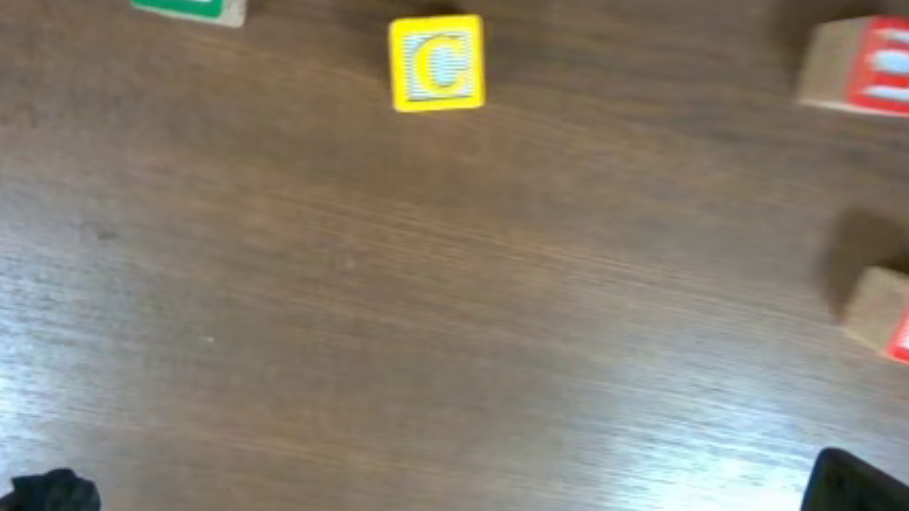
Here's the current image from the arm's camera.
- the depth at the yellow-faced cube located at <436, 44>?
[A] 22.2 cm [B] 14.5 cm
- A
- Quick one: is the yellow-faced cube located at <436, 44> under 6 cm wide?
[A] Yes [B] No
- A
